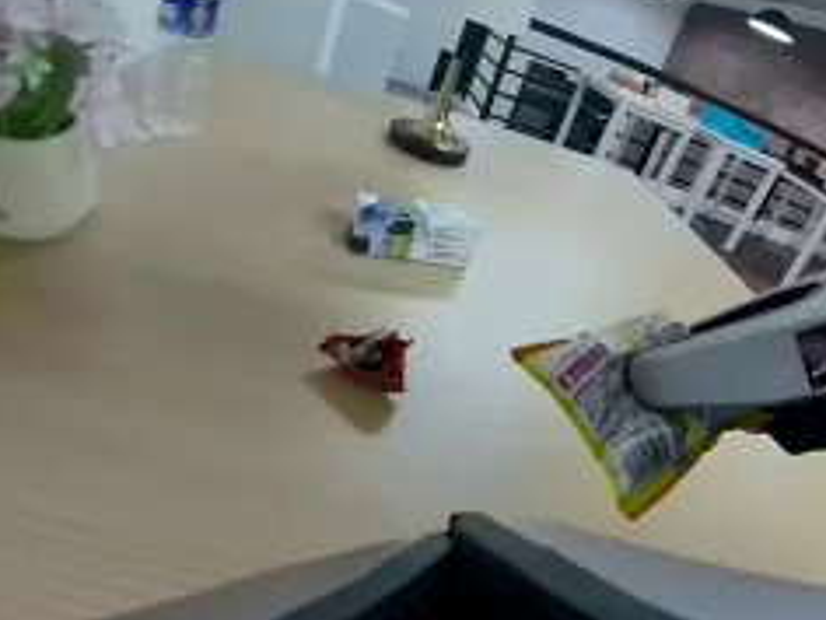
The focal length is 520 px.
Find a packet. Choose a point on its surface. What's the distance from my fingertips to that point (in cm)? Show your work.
Where the fingertips would meet: pixel (483, 485), depth ≈ 11.0 cm
Packet: pixel (614, 404), depth ≈ 21.0 cm
Ahead = object depth − fingertip depth = 21.0 − 11.0 = 10.0 cm
Right of the fingertips ≈ 6.2 cm
Down from the fingertips ≈ 1.4 cm
Total distance = √(ahead² + right² + down²) = √(10.0² + 6.2² + 1.4²) = 11.8 cm
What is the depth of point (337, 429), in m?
0.296
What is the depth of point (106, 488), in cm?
21.1
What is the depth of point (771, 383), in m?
0.173
